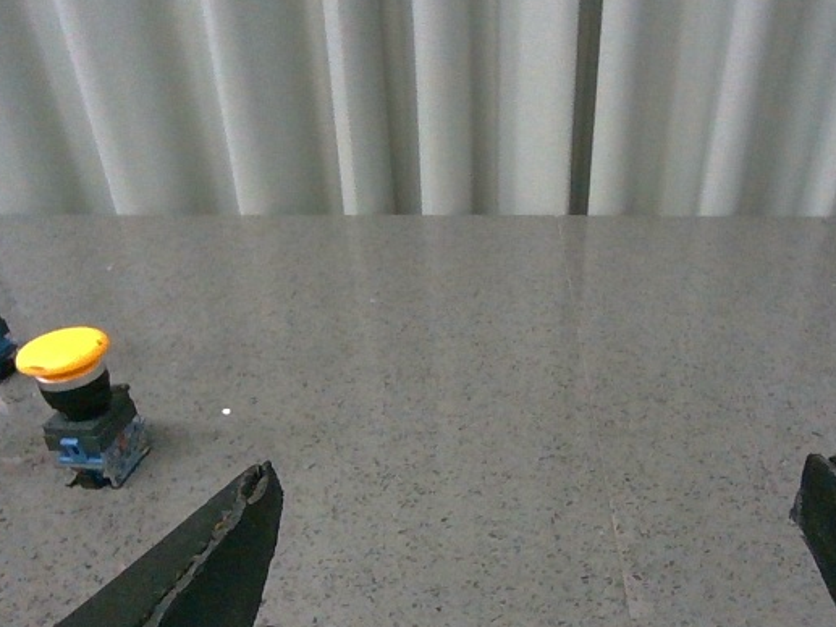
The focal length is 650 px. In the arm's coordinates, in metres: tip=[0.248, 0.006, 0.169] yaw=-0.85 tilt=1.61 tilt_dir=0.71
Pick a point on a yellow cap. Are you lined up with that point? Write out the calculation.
Yellow cap: pixel (59, 356)
Where the gripper would land if lowered straight down: below the picture
Offset right in the picture ≈ -0.191 m
Offset up in the picture ≈ 0.168 m
Picture right, in the arm's axes = (cos(yaw), sin(yaw)) = (cos(-0.85), sin(-0.85)) = (0.660, -0.751)
Picture up, in the arm's axes = (-sin(yaw), cos(yaw)) = (0.751, 0.660)
Move = offset right × picture right + offset up × picture up = -0.191 × (0.660, -0.751) + 0.168 × (0.751, 0.660) = (0.000, 0.254) m
New position = tip + move = (0.248, 0.006) + (0.000, 0.254) = (0.248, 0.260) m
Distance to move = √(0.000² + 0.254²) = 0.254 m
Lined up (within 0.02 m)? 0.254 ≥ 0.02, so no
